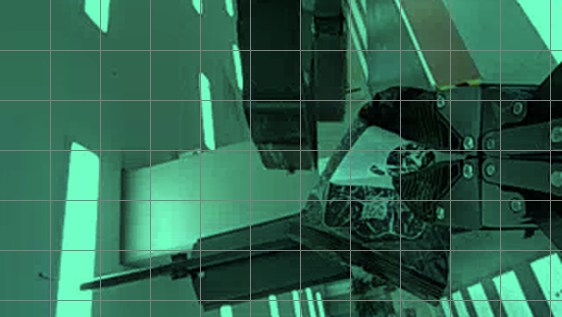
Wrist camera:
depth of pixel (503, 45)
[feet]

7.1

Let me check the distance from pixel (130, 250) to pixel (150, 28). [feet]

8.1

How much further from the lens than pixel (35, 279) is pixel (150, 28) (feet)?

7.0

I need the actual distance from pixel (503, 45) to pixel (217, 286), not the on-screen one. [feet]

6.8

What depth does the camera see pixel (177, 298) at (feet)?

10.8

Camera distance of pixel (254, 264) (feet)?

5.5

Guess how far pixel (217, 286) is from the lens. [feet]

5.6

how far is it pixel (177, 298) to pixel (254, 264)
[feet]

6.4

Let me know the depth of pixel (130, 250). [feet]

8.5

